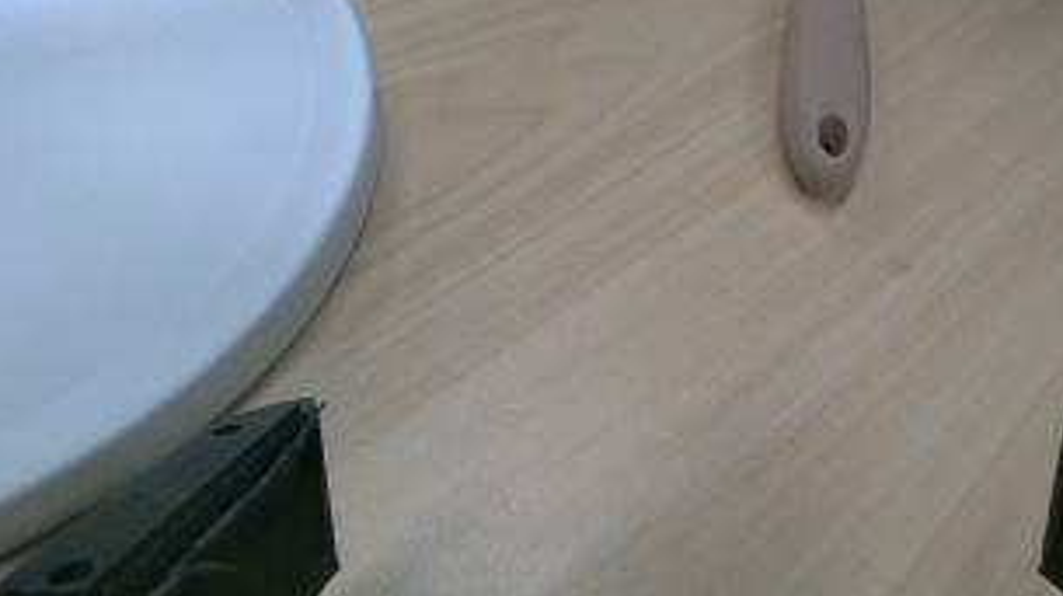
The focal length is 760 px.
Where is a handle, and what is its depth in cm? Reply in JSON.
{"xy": [827, 43], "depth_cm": 19.6}
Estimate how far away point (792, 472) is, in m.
0.143
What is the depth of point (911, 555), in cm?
13.8
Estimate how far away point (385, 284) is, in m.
0.147
